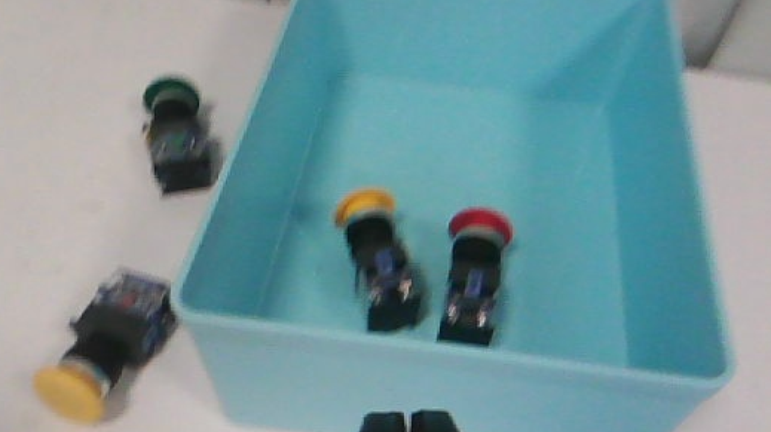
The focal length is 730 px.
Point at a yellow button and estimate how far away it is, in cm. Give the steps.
Location: (70, 391)
Edges: (35, 377), (103, 406)
Apparent span = sqrt((103 - 35)^2 + (406 - 377)^2) = 74 px
Physical span: about 3.6 cm
Depth = focal length * physical span / apparent span = 730 * 3.6 / 74 = 35.5 cm
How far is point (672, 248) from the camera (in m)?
0.382
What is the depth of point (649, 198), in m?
0.431
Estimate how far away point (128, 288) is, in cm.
40.5
